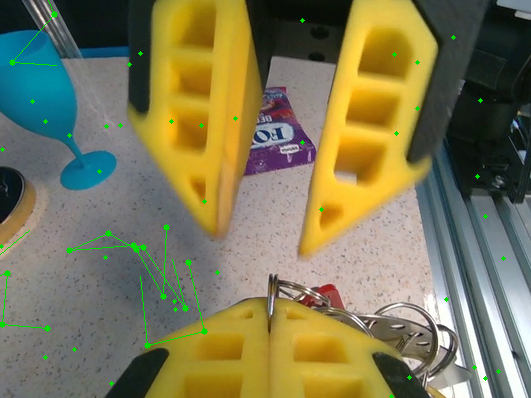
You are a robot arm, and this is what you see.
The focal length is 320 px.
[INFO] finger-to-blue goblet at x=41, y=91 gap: 34.5cm
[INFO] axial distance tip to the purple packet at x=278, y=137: 32.7cm
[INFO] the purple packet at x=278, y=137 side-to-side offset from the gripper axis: right by 0.9cm
